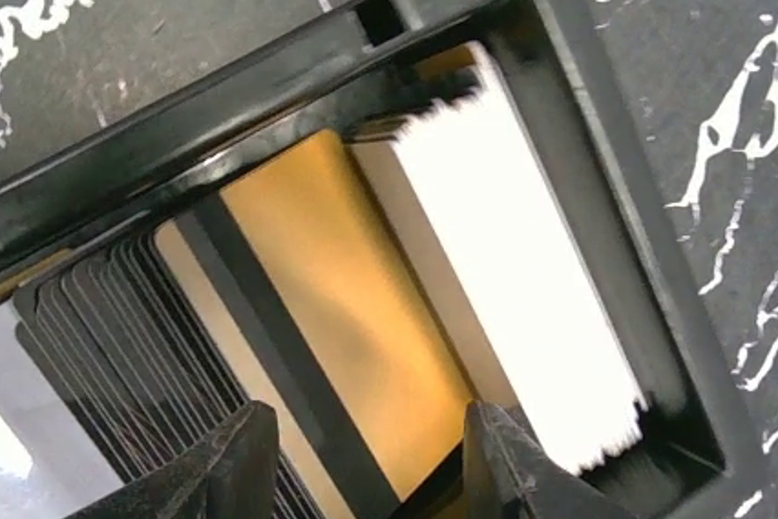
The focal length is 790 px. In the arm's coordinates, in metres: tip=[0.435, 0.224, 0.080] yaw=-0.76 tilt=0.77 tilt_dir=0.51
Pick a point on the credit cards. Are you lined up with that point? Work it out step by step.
Credit cards: pixel (344, 307)
Going straight down, the gripper lands at: (329, 382)
Gap right in the picture ≈ 0.004 m
Gap up in the picture ≈ 0.016 m
Picture right, in the arm's axes = (cos(yaw), sin(yaw)) = (cos(-0.76), sin(-0.76)) = (0.725, -0.689)
Picture up, in the arm's axes = (-sin(yaw), cos(yaw)) = (0.689, 0.725)
Move = gap right · picture right + gap up · picture up = 0.004 · (0.725, -0.689) + 0.016 · (0.689, 0.725) = (0.014, 0.009) m
Goal = tip + move = (0.435, 0.224) + (0.014, 0.009) = (0.449, 0.233) m
Length of the move = √(0.014² + 0.009²) = 0.017 m
Lined up (within 0.02 m)? 0.017 < 0.02, so yes
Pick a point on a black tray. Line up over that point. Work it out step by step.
Black tray: pixel (88, 183)
Going straight down, the gripper lands at: (329, 382)
Gap right in the picture ≈ -0.046 m
Gap up in the picture ≈ 0.042 m
Picture right, in the arm's axes = (cos(yaw), sin(yaw)) = (cos(-0.76), sin(-0.76)) = (0.725, -0.689)
Picture up, in the arm's axes = (-sin(yaw), cos(yaw)) = (0.689, 0.725)
Move = gap right · picture right + gap up · picture up = -0.046 · (0.725, -0.689) + 0.042 · (0.689, 0.725) = (-0.004, 0.062) m
Goal = tip + move = (0.435, 0.224) + (-0.004, 0.062) = (0.431, 0.286) m
Length of the move = √((-0.004)² + 0.062²) = 0.062 m
Lined up to begin with (within 0.02 m)? 0.062 ≥ 0.02, so no
